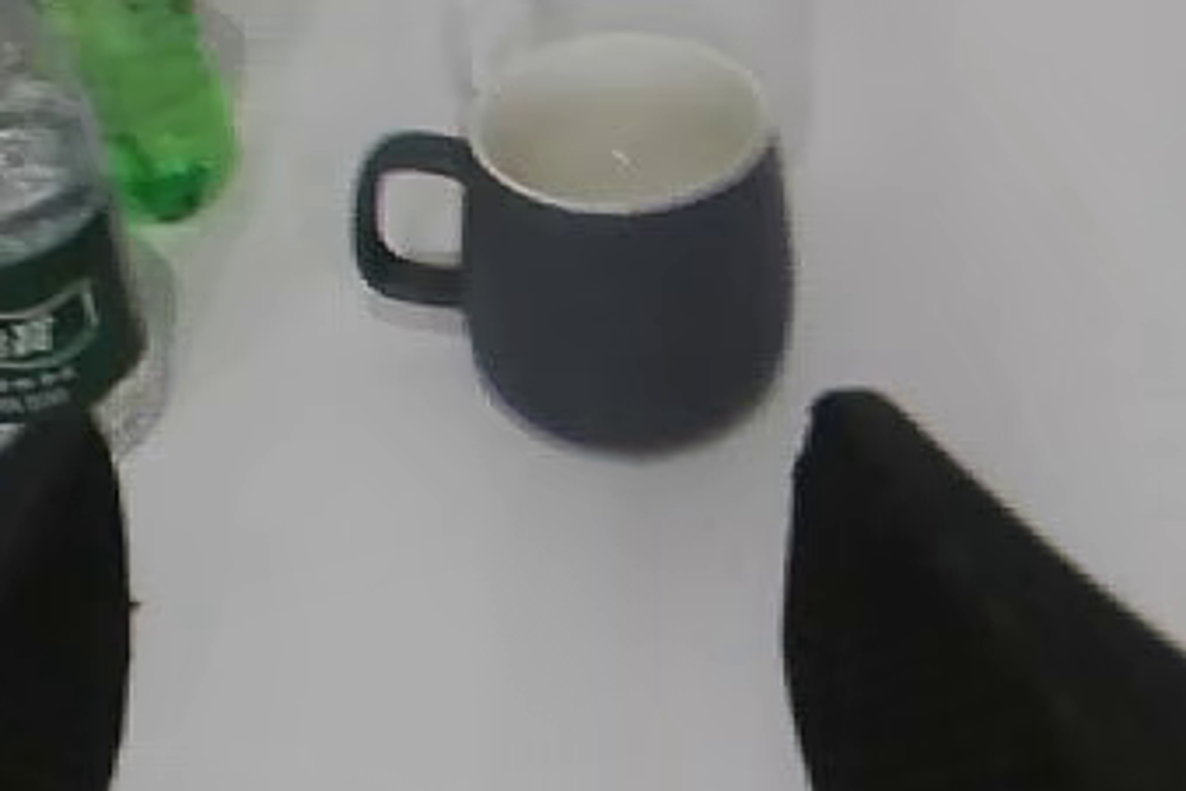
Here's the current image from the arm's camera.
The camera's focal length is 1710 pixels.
Prompt: Give me the width of the cup located at (624, 274), please. I need it in inches.
Response: 4.6

